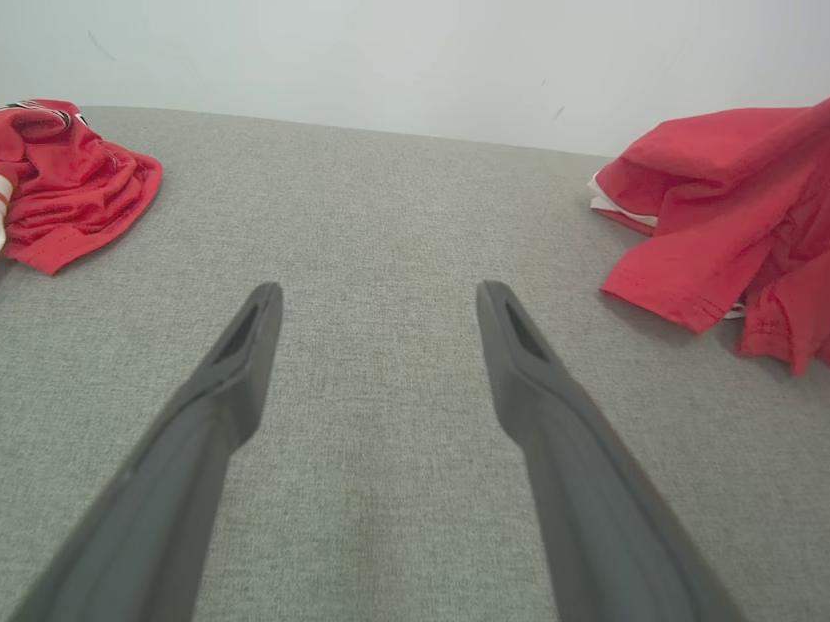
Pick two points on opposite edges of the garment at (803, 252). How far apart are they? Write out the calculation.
True size ≈ 15.2 cm
Edge pixels: (773, 108), (828, 366)
Size in pixels = sqrt((828 - 773)^2 + (366 - 108)^2) = 264 px
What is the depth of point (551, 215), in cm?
35.7
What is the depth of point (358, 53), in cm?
61.5
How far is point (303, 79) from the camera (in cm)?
63.1
